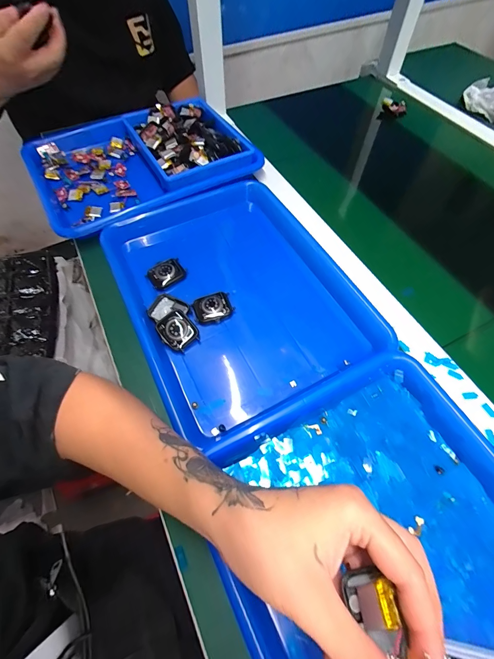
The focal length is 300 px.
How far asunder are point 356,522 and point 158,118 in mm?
592

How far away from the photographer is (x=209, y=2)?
0.463 metres

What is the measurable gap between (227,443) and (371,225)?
3.230 feet

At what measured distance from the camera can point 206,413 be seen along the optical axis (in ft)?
1.017

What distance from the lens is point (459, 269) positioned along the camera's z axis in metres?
1.463

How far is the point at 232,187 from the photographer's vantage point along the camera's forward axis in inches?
17.41

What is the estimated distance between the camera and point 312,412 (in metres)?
0.298

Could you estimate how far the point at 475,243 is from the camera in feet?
4.514

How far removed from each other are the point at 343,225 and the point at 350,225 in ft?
0.075

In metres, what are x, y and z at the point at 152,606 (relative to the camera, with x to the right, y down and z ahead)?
(-0.104, 0.307, 0.335)

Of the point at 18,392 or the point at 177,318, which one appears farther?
the point at 177,318

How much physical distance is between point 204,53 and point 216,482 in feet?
2.145

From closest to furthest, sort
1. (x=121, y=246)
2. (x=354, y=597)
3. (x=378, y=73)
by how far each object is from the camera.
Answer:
(x=354, y=597), (x=121, y=246), (x=378, y=73)

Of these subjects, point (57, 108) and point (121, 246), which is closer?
point (121, 246)

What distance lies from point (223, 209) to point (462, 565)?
47.2 centimetres

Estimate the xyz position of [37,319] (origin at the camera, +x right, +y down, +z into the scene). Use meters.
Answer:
(-0.330, -0.016, 0.477)

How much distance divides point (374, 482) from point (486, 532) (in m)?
0.096

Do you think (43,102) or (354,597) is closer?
(354,597)

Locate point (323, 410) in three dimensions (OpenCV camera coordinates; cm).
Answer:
(7.6, 8.0, 30.2)

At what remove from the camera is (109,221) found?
40.5 centimetres

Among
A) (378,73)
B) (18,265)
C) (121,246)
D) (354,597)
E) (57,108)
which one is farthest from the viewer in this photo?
(378,73)

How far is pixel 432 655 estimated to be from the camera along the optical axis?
0.140 m

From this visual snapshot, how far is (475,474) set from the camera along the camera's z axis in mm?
272
